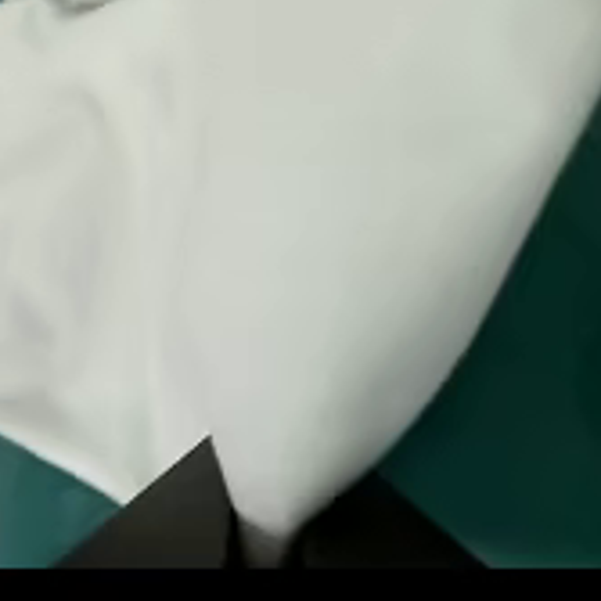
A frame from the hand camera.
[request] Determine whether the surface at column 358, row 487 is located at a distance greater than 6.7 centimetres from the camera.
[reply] yes
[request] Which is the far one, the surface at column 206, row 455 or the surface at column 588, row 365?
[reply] the surface at column 588, row 365
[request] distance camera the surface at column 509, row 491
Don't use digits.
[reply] twenty-three centimetres
